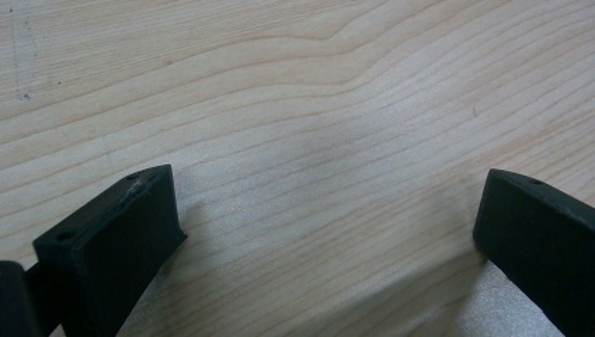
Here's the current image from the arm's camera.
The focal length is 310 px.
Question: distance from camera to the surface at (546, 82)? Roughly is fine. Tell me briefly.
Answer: About 0.12 metres.

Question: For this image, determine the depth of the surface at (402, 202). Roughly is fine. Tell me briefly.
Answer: Somewhere near 0.10 metres.

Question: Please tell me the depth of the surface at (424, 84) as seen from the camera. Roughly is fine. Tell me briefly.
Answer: The surface at (424, 84) sits about 0.12 metres away.

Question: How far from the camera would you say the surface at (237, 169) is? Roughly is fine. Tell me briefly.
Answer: 0.11 metres from the camera.

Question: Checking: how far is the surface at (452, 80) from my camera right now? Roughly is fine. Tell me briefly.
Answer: 0.12 metres.

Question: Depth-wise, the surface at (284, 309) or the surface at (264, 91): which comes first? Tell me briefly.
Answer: The surface at (284, 309) sits closer.

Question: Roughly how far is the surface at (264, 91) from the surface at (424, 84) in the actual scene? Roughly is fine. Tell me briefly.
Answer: Somewhere around 0.06 metres.

